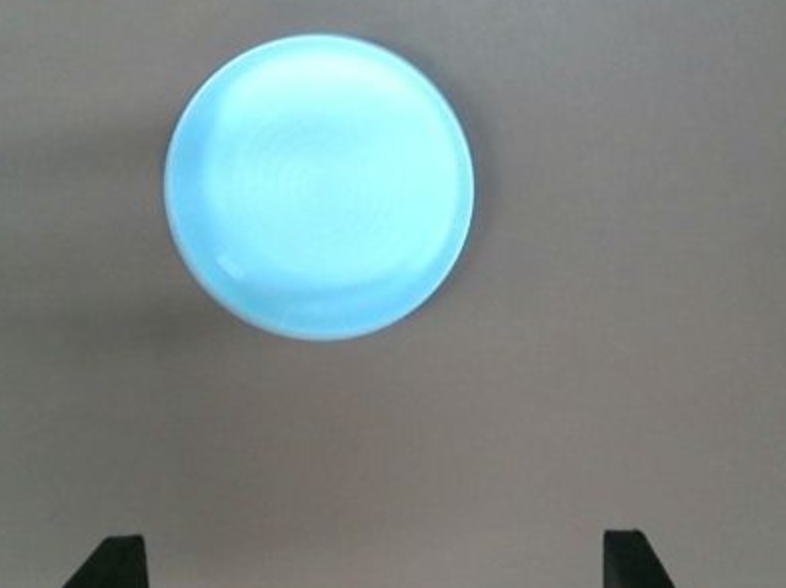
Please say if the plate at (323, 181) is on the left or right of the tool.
left
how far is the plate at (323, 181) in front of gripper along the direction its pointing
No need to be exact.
13 inches
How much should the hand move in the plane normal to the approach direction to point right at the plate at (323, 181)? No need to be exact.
left 2 inches, up 3 inches
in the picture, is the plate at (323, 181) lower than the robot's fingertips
no
